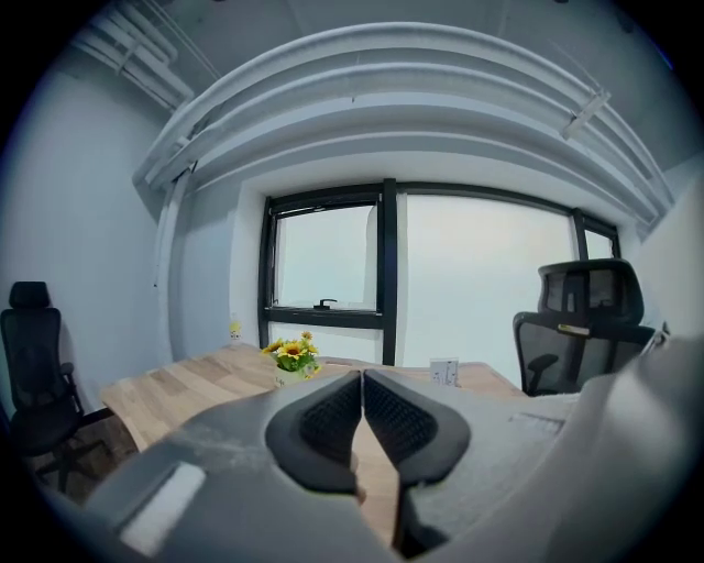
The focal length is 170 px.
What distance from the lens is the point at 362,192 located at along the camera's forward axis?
3.287ft

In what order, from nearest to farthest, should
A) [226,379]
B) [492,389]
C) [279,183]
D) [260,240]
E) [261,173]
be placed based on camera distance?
[492,389], [226,379], [261,173], [279,183], [260,240]

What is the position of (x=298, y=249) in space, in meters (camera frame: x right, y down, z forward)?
(-0.416, -0.266, 1.143)

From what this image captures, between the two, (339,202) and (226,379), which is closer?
(226,379)

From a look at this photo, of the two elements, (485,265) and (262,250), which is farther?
(262,250)

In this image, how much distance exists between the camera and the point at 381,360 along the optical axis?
0.951 meters

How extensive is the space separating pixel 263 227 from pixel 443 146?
49.66 inches

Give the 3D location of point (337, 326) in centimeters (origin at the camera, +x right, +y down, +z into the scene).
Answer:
(-12.2, 25.5, 103.2)

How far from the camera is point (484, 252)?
90.7cm

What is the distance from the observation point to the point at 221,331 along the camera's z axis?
849mm

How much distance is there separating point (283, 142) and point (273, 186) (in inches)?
12.04

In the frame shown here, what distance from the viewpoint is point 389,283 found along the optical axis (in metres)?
0.934

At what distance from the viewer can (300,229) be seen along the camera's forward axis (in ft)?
3.714

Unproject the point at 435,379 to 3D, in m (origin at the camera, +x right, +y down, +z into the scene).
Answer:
(0.228, 0.273, 0.418)

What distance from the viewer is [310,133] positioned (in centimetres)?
77.4

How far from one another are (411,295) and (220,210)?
1418mm

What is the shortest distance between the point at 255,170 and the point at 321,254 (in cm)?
72.9

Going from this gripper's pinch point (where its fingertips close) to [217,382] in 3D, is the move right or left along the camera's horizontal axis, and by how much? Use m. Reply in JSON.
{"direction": "left", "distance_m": 0.509}

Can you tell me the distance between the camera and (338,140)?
76.1 cm

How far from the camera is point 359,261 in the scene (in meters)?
1.063

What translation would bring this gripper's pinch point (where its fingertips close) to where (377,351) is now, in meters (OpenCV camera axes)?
(0.126, 0.356, 0.882)

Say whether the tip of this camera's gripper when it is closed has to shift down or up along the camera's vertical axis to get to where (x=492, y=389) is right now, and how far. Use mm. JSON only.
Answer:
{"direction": "down", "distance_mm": 302}

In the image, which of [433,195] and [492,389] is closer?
[492,389]

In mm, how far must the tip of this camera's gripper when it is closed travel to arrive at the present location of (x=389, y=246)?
890

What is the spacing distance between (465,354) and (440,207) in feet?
3.210

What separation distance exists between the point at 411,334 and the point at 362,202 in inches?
35.76

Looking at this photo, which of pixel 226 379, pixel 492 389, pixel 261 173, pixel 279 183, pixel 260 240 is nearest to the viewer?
pixel 492 389
